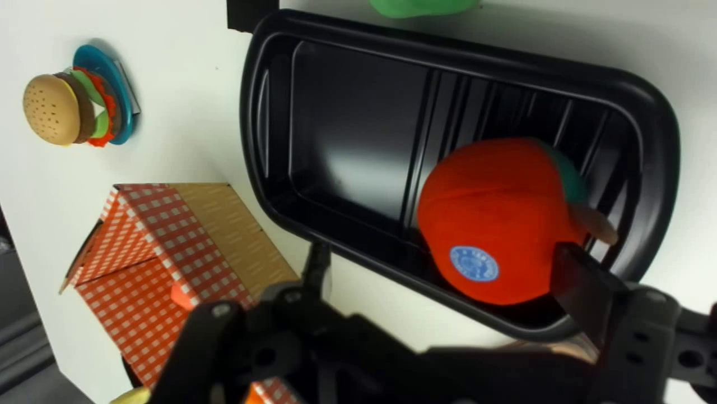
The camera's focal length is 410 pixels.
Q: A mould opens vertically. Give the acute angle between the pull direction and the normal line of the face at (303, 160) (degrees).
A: roughly 0 deg
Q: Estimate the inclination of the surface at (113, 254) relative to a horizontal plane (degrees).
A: roughly 78 deg
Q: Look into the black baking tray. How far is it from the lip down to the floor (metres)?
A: roughly 0.03 m
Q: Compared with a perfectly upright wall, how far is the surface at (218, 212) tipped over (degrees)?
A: roughly 15 deg
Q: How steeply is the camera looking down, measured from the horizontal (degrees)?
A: roughly 50 deg
